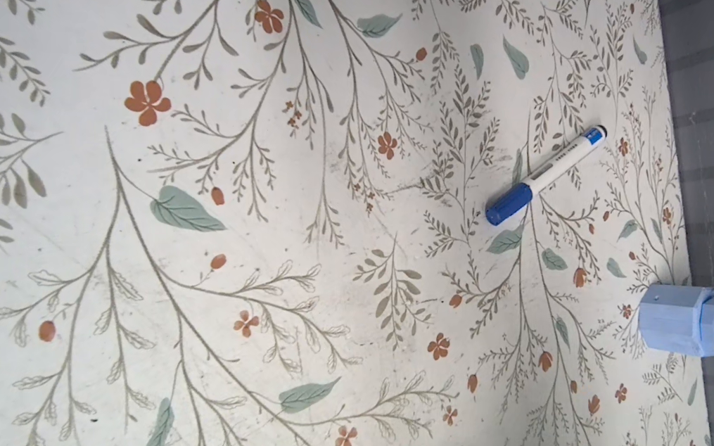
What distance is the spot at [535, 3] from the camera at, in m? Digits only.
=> 0.360
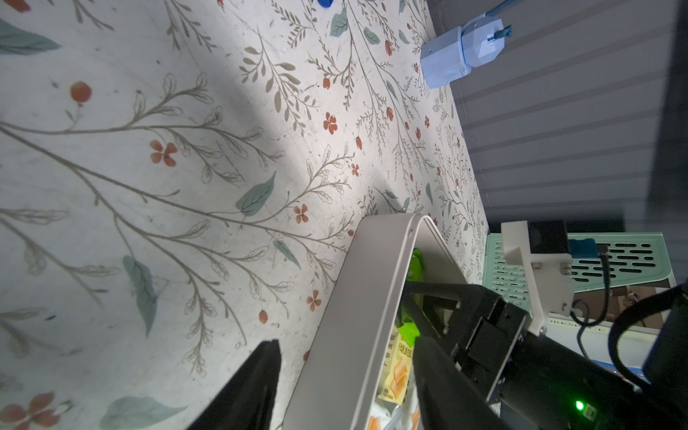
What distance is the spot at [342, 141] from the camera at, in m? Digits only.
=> 0.215
